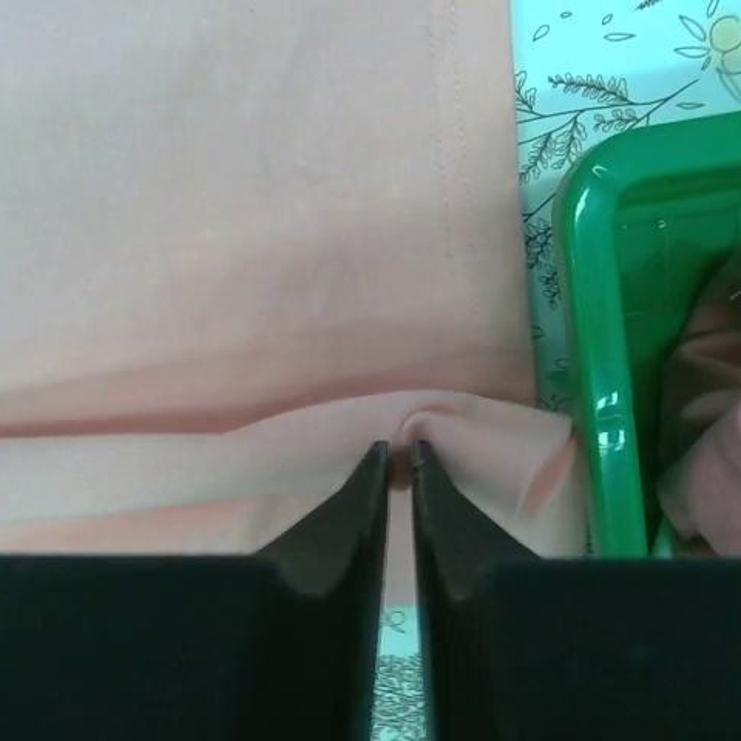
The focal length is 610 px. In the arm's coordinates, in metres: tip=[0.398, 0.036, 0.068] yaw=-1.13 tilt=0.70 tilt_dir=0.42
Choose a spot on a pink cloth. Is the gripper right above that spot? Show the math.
Pink cloth: pixel (213, 227)
Spot straight below the gripper: (399, 424)
Gap right in the image ≈ -0.059 m
Gap up in the image ≈ 0.058 m
Image right, in the arm's axes = (cos(yaw), sin(yaw)) = (cos(-1.13), sin(-1.13)) = (0.427, -0.904)
Image up, in the arm's axes = (-sin(yaw), cos(yaw)) = (0.904, 0.427)
Move = gap right · image right + gap up · image up = -0.059 · (0.427, -0.904) + 0.058 · (0.904, 0.427) = (0.027, 0.078) m
Target = tip + move = (0.398, 0.036) + (0.027, 0.078) = (0.425, 0.114) m
Distance to move = √(0.027² + 0.078²) = 0.083 m
Lined up (within 0.02 m)? 0.083 ≥ 0.02, so no
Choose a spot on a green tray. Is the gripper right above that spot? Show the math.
Green tray: pixel (656, 204)
Spot straight below the gripper: (399, 424)
Gap right in the image ≈ 0.080 m
Gap up in the image ≈ 0.065 m
Image right, in the arm's axes = (cos(yaw), sin(yaw)) = (cos(-1.13), sin(-1.13)) = (0.427, -0.904)
Image up, in the arm's axes = (-sin(yaw), cos(yaw)) = (0.904, 0.427)
Move = gap right · image right + gap up · image up = 0.080 · (0.427, -0.904) + 0.065 · (0.904, 0.427) = (0.093, -0.045) m
Target = tip + move = (0.398, 0.036) + (0.093, -0.045) = (0.491, -0.009) m
Distance to move = √(0.093² + (-0.045)²) = 0.103 m
Lined up (within 0.02 m)? 0.103 ≥ 0.02, so no
